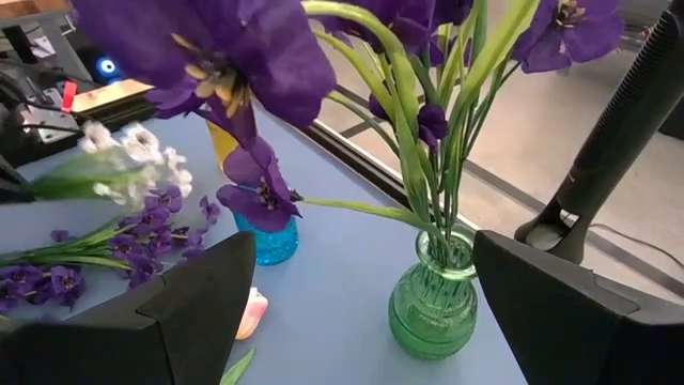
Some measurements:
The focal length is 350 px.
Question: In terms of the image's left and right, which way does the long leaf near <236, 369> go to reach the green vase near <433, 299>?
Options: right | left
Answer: right

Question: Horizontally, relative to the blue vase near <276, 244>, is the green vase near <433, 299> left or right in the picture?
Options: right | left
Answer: right

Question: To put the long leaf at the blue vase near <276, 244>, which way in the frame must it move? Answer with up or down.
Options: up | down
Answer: up

